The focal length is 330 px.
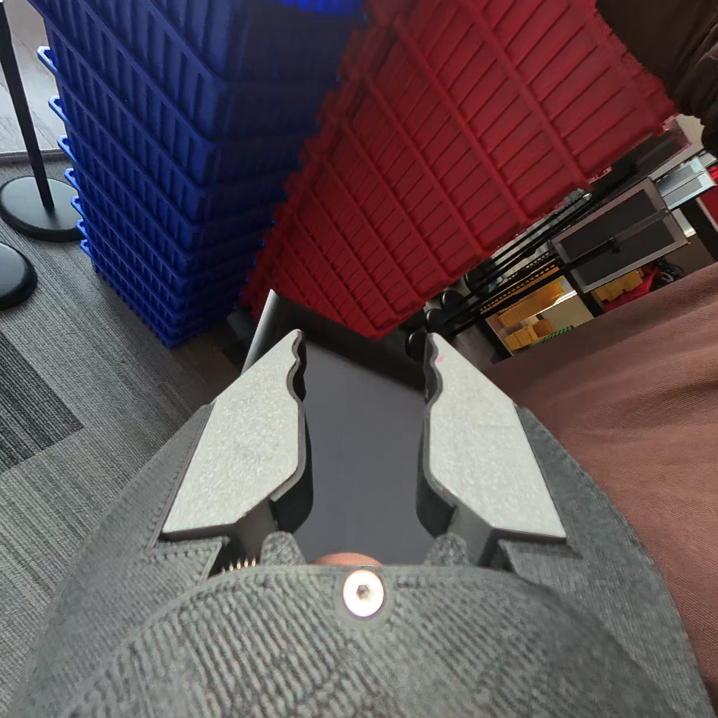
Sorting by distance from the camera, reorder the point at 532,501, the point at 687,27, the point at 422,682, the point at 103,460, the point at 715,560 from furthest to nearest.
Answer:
the point at 103,460
the point at 687,27
the point at 715,560
the point at 532,501
the point at 422,682

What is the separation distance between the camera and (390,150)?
67.5 centimetres

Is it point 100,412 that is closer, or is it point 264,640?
point 264,640

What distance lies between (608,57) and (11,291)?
1.44 m

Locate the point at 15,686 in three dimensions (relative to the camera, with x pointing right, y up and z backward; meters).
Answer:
(-0.756, -0.725, -0.729)

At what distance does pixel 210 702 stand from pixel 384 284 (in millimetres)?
840

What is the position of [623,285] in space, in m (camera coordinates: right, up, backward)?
(1.339, 0.369, -1.621)

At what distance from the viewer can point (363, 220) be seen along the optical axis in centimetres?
78.6

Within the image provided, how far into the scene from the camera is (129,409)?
3.396 ft

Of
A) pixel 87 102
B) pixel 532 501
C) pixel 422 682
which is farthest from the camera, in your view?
pixel 87 102

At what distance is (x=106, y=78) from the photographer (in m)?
0.56

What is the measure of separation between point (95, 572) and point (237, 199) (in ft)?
2.47

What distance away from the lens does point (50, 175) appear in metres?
1.18

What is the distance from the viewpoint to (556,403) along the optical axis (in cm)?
36.3

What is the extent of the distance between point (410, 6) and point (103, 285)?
1.16m

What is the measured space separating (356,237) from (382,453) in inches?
27.05

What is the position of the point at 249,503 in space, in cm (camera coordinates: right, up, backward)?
(-2.2, -2.9, -6.6)

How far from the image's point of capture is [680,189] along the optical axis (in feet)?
3.60

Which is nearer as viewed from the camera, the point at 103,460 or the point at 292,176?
the point at 292,176

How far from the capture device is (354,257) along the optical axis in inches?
33.89

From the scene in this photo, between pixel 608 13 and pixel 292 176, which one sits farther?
pixel 292 176

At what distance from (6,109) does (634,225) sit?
216.2cm

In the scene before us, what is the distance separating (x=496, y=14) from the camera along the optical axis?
483 millimetres
